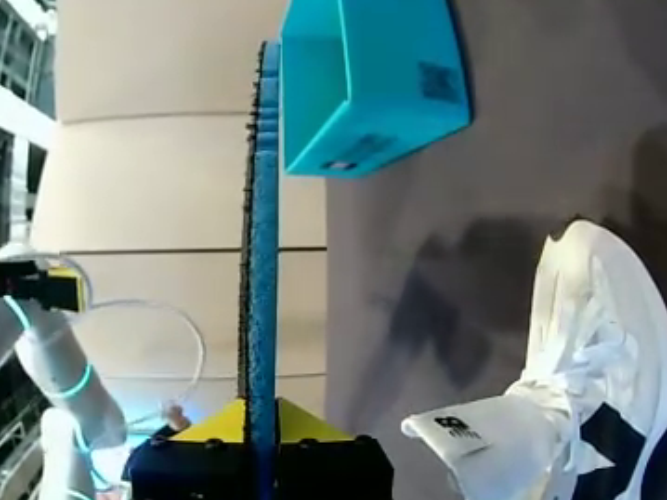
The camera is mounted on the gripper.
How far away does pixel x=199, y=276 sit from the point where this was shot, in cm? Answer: 159.7 centimetres
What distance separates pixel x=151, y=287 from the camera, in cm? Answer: 155.1 centimetres
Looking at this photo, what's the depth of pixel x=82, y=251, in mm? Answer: 1403 millimetres
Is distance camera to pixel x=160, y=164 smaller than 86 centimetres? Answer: no
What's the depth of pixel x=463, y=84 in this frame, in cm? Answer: 38.4 centimetres
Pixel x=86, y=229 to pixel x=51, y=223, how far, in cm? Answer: 18.1 centimetres
